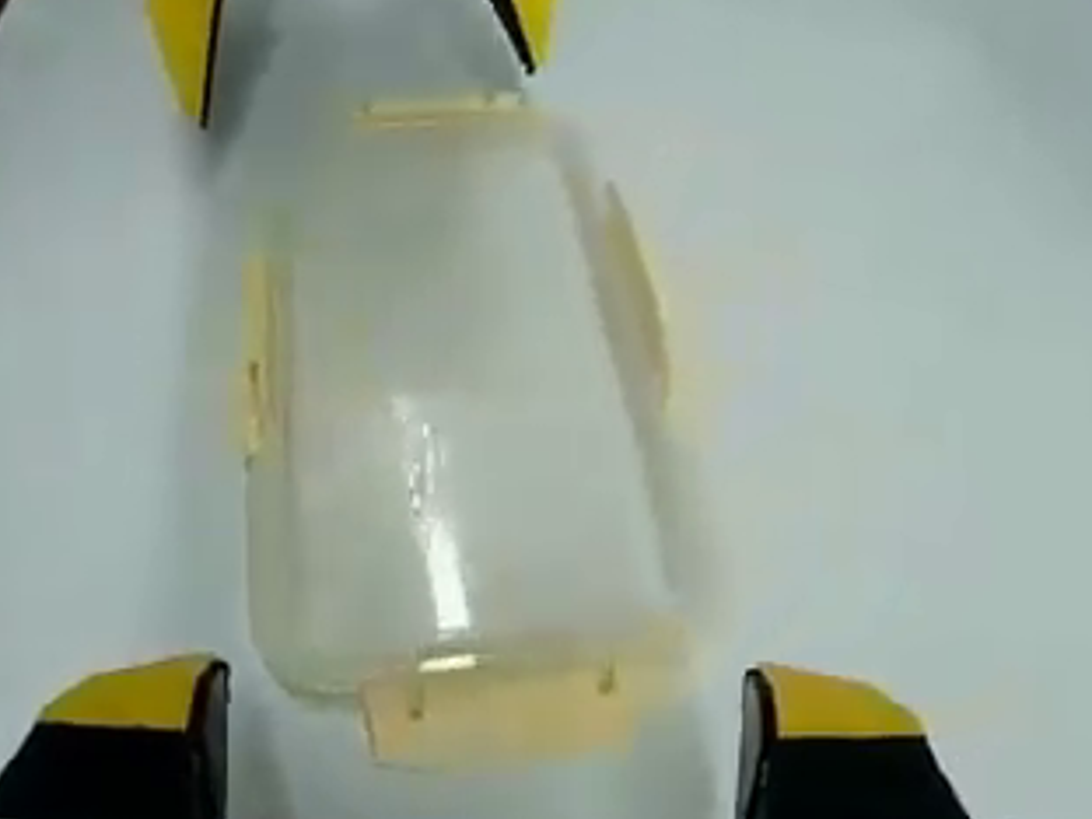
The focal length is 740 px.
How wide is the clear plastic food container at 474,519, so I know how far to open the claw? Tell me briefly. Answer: 112 mm wide.
